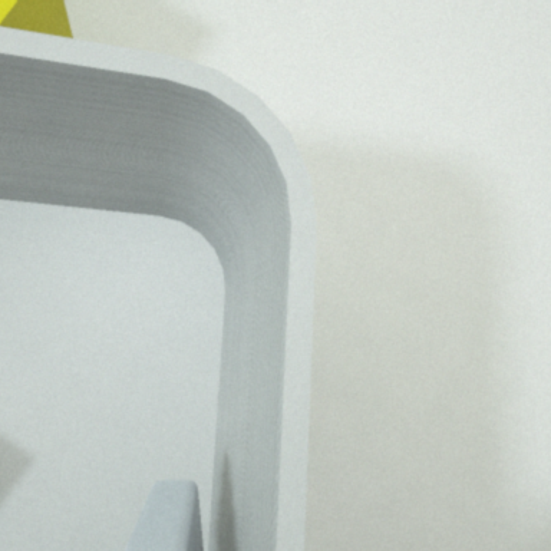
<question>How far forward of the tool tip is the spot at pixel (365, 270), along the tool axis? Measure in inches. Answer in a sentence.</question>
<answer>Moving straight along its axis, the tool tip reaches the level of the spot at pixel (365, 270) after 2.7 inches.</answer>
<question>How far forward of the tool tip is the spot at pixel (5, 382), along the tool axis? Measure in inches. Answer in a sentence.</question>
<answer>Moving straight along its axis, the tool tip reaches the level of the spot at pixel (5, 382) after 1.3 inches.</answer>
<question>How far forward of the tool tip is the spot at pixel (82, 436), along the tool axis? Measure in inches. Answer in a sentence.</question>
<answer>Moving straight along its axis, the tool tip reaches the level of the spot at pixel (82, 436) after 1.1 inches.</answer>
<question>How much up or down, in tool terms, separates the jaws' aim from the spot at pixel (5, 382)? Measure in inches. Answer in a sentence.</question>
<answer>The TCP, moving up or down in the tool frame to center on the spot at pixel (5, 382), needs to go 0.5 inches up.</answer>
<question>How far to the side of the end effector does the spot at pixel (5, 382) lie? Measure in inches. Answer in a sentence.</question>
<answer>In the left-right direction, the spot at pixel (5, 382) is displaced from the claw by 3.7 inches left.</answer>
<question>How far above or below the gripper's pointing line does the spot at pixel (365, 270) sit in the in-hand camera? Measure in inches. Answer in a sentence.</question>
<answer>The TCP, moving up or down in the tool frame to center on the spot at pixel (365, 270), needs to go 1.2 inches up.</answer>
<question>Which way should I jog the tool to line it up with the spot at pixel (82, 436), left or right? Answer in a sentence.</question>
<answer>To line up with the spot at pixel (82, 436), the gripper must shift left.</answer>
